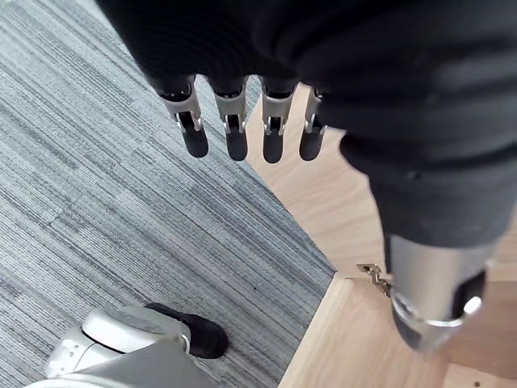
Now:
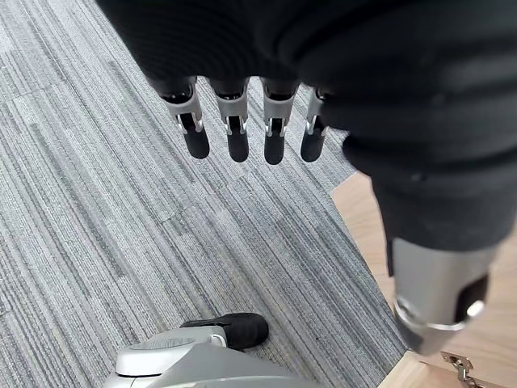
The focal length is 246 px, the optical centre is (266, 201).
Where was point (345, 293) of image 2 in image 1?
[273, 240]
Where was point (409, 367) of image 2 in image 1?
[339, 285]
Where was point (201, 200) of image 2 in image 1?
[92, 186]
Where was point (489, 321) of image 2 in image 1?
hidden
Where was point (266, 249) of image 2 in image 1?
[185, 220]
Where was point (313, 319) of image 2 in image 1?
[247, 272]
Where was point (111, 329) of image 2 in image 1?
[26, 353]
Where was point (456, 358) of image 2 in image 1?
[368, 267]
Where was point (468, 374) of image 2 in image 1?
[379, 277]
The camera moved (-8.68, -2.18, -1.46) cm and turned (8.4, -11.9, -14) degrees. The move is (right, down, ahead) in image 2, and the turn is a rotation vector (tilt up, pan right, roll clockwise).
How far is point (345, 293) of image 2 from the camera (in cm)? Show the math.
In image 1: (273, 240)
Lens distortion: small
With the camera's turn undone = (273, 240) rotated by (-8.4, 11.9, 14) degrees = (311, 286)
Shift in x = 311 - 345 = -34 px
Pixels from centre = 311 - 266 = 45 px
Depth = (focal length * move right - pixels from centre * move ahead) / shift = (246 * (-8.68) - 45 * (-1.46)) / (-34) = (-2135.28 - (-65.7)) / (-34) = -2069.58 / (-34) = 60.9 cm
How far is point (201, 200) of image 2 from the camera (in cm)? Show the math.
In image 1: (92, 186)
Lens distortion: small
With the camera's turn undone = (92, 186) rotated by (-8.4, 11.9, 14) degrees = (164, 190)
Shift in x = 164 - 201 = -37 px
Pixels from centre = 164 - 266 = -102 px
Depth = (focal length * move right - pixels from centre * move ahead) / shift = (246 * (-8.68) - (-102) * (-1.46)) / (-37) = (-2135.28 - 148.92) / (-37) = -2284.2 / (-37) = 61.7 cm
